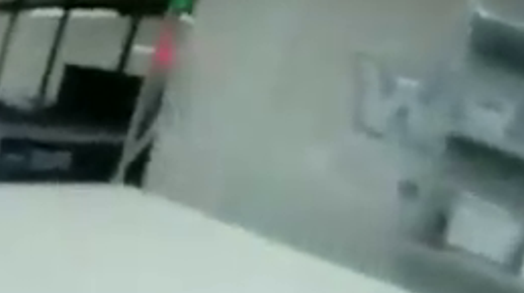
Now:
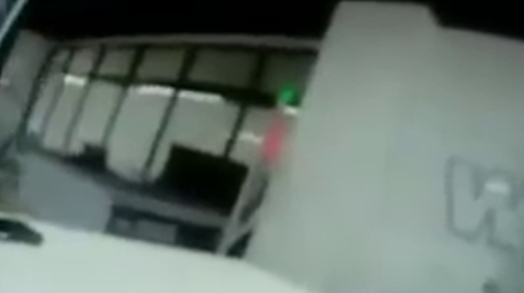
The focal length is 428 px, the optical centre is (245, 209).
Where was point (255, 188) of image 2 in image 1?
[151, 101]
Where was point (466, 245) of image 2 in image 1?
[378, 144]
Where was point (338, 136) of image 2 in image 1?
[236, 40]
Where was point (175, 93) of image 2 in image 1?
[65, 13]
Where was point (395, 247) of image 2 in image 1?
[303, 150]
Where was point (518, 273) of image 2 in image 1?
[436, 172]
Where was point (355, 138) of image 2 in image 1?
[253, 40]
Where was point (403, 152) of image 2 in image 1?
[306, 52]
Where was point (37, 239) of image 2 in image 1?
out of view
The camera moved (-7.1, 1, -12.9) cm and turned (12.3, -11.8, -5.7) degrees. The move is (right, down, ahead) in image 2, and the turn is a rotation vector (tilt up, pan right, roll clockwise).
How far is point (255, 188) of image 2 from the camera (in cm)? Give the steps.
Same point in image 1: (151, 101)
Lens distortion: small
Without the rotation = (151, 101) rotated by (-12.3, 11.8, 5.7) degrees = (248, 192)
Shift in x = 248 − 255 = -7 px, too small to triangulate
Depth ≈ 333.5 cm
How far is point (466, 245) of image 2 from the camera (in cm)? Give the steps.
Same point in image 1: (378, 144)
Lens distortion: too large to triangulate
Depth ≈ 265.7 cm
